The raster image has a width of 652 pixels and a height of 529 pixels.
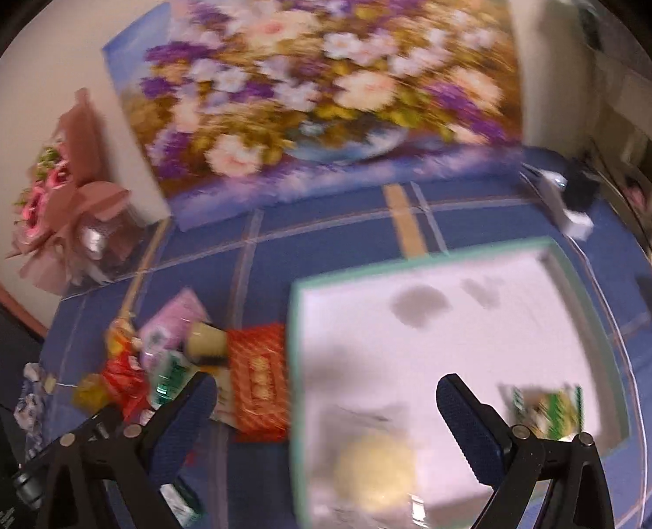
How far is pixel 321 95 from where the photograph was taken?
304mm

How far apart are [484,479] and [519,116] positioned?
0.446 meters

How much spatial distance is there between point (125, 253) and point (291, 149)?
0.380 m

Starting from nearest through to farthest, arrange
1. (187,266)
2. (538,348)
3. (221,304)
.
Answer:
(538,348) → (221,304) → (187,266)

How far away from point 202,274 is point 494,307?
36.1 centimetres

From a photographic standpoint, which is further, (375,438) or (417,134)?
(417,134)

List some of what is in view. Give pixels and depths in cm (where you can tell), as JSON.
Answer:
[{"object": "green cookie packet", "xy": [547, 410]}, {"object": "pale bun", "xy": [376, 471], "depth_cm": 12.8}, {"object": "tray", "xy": [295, 381], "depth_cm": 20.1}]

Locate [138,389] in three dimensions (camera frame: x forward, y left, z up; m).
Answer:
(0.210, 0.199, -0.126)

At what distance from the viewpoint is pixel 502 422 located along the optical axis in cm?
6.0

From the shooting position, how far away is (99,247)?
316mm

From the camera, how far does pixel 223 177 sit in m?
0.379

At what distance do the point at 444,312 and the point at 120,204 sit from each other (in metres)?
0.439

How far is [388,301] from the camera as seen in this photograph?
254 millimetres

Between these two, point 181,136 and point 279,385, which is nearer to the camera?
point 279,385

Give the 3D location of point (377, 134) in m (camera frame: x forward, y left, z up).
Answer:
(0.335, -0.071, 0.180)

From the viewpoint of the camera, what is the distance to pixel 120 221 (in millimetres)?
365

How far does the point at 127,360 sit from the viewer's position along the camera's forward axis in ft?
0.761

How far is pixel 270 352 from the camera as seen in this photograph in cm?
23.8
